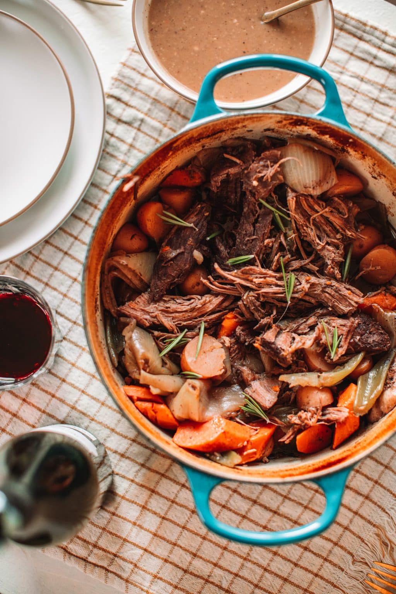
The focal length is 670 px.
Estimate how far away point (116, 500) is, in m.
0.588
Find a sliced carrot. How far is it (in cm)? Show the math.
Position in the image: (212, 435)
Edges: (173, 436), (249, 434)
Size in pixels = √((249 − 173)² + (436 − 434)²) = 76 px
Physical size ≈ 5.8 cm
Depth = focal length × physical size / size in pixels = 670 × 5.8 / 76 = 51.1 cm
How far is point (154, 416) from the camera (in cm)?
51.8
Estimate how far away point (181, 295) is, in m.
0.566
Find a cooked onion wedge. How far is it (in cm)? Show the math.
Position in the image: (308, 169)
Edges: (279, 149), (331, 186)
Size in pixels = √((331 − 279)² + (186 − 149)²) = 64 px
Physical size ≈ 5.0 cm
Depth = focal length × physical size / size in pixels = 670 × 5.0 / 64 = 52.3 cm
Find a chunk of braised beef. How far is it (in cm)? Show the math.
Position in the image: (178, 311)
Edges: (118, 312), (234, 306)
Size in pixels = √((234 − 118)² + (312 − 306)²) = 116 px
Physical size ≈ 9.3 cm
Depth = focal length × physical size / size in pixels = 670 × 9.3 / 116 = 53.7 cm
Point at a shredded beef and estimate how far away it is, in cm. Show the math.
Position in the image: (276, 290)
Edges: (209, 277), (360, 300)
Size in pixels = √((360 − 209)² + (300 − 277)²) = 153 px
Physical size ≈ 12.1 cm
Depth = focal length × physical size / size in pixels = 670 × 12.1 / 153 = 53.0 cm
